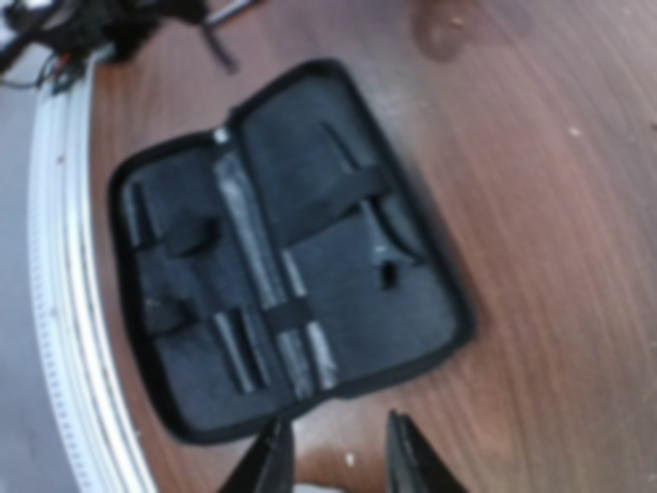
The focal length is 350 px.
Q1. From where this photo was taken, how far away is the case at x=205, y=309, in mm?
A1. 218 mm.

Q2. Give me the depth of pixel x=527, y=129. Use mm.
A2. 207 mm.

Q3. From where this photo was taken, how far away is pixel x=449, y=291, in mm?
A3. 190 mm.

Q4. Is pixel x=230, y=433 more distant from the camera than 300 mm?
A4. No.

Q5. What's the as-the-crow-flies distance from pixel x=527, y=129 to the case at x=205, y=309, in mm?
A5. 251 mm.

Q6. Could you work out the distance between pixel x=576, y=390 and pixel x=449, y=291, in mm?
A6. 113 mm.

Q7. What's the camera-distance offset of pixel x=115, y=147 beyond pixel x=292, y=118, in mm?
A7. 61 mm.

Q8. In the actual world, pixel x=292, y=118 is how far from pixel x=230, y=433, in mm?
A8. 215 mm.

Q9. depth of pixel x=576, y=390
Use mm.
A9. 172 mm.

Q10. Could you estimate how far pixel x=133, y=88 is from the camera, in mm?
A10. 305 mm.

